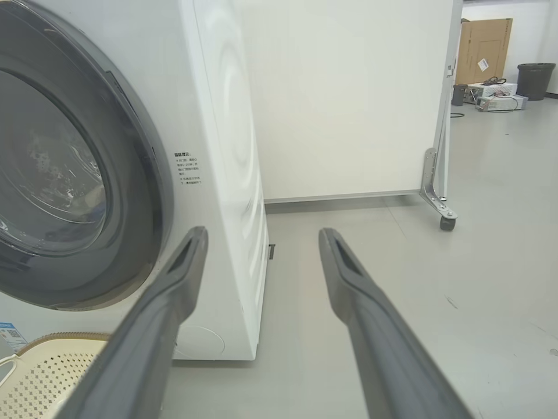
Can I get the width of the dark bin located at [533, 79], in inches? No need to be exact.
10 inches
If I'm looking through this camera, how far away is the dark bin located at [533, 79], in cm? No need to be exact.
235 centimetres
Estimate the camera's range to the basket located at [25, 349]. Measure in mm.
526 millimetres
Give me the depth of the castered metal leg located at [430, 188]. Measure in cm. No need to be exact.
101 centimetres
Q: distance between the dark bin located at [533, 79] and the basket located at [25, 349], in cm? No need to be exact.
373 centimetres
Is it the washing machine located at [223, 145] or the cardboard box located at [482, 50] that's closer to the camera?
The washing machine
